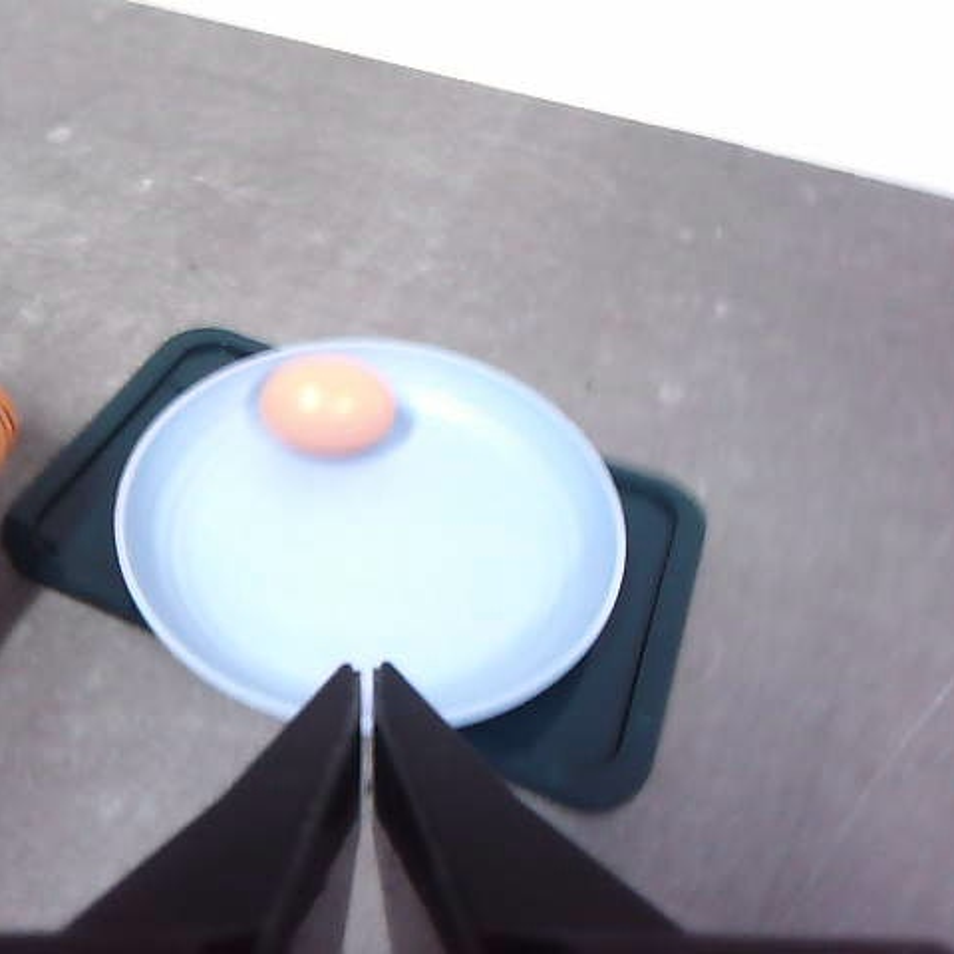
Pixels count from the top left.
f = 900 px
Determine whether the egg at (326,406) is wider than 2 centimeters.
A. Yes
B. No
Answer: A. Yes
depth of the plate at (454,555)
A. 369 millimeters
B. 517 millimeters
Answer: A. 369 millimeters
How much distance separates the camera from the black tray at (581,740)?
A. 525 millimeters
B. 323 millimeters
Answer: B. 323 millimeters
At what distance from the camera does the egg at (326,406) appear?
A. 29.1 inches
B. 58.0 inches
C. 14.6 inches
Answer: C. 14.6 inches
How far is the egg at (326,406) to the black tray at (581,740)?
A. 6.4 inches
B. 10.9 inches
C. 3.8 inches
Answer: A. 6.4 inches
